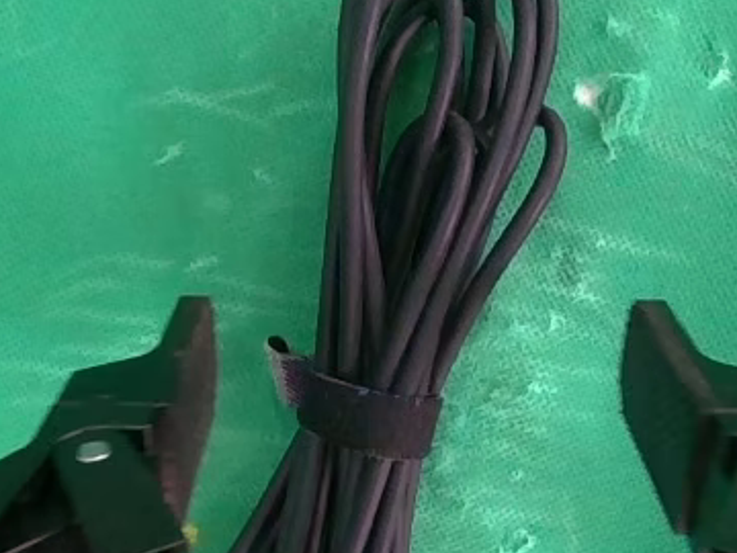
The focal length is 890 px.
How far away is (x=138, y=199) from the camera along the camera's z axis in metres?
0.182

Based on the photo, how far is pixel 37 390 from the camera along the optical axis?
0.186 m

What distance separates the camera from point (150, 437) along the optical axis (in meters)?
0.122

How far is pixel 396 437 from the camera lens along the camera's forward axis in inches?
6.51

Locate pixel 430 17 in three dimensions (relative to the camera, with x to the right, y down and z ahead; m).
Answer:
(0.012, -0.050, 0.173)

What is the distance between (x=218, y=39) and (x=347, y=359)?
0.226 ft

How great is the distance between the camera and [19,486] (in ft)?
0.359

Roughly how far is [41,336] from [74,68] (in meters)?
0.055

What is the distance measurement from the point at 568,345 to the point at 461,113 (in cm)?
5.6

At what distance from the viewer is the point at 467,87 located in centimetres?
17.2

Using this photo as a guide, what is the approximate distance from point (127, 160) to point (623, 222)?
10.3cm

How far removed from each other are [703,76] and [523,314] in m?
0.061

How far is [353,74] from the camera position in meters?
0.160

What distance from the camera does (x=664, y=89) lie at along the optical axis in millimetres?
184

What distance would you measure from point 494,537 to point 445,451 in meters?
0.023

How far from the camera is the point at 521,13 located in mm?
170

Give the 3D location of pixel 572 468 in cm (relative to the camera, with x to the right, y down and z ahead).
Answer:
(4.5, 4.2, 19.4)

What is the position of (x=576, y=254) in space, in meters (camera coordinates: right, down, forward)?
(0.044, -0.004, 0.188)
